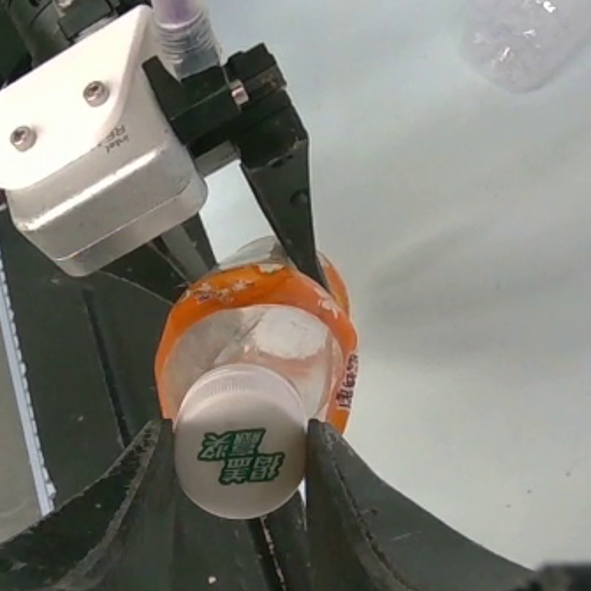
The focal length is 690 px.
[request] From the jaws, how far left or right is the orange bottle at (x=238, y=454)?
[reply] 0.1 centimeters to the left
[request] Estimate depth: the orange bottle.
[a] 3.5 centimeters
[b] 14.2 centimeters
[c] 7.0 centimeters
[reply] b
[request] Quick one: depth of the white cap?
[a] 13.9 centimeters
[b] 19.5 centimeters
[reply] a
